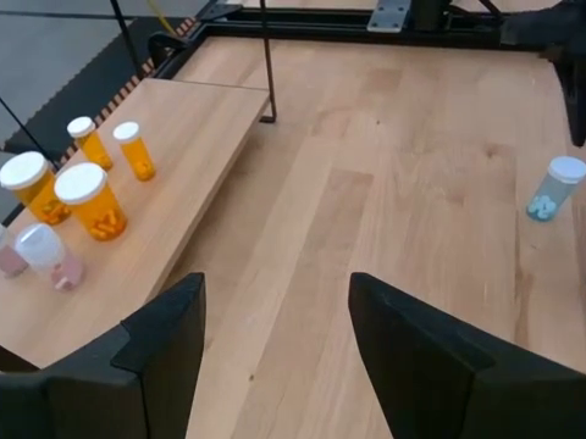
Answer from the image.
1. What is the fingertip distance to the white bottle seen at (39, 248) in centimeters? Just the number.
26.9
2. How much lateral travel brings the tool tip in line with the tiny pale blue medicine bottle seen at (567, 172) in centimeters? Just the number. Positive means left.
-26.6
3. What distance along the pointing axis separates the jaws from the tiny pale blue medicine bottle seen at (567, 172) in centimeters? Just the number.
23.0
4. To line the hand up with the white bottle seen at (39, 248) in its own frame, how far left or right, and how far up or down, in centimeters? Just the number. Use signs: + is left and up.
[17.2, -7.1]
